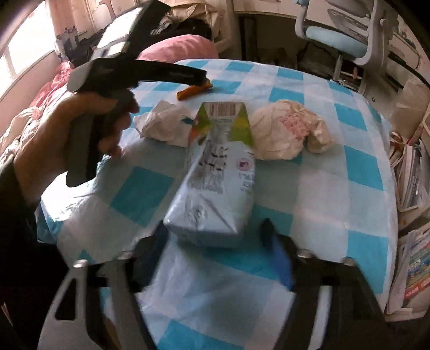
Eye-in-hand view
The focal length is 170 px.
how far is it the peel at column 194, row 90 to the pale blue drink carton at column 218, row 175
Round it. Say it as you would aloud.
twenty centimetres
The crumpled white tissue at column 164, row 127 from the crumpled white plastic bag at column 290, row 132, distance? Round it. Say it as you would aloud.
fourteen centimetres
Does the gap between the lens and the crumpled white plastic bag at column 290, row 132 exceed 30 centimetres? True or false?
false
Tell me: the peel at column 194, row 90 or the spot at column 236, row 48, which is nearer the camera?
the peel at column 194, row 90
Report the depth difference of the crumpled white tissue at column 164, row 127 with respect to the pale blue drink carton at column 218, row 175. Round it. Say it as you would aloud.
eight centimetres
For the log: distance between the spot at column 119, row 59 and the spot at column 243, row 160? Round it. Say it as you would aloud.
twelve centimetres
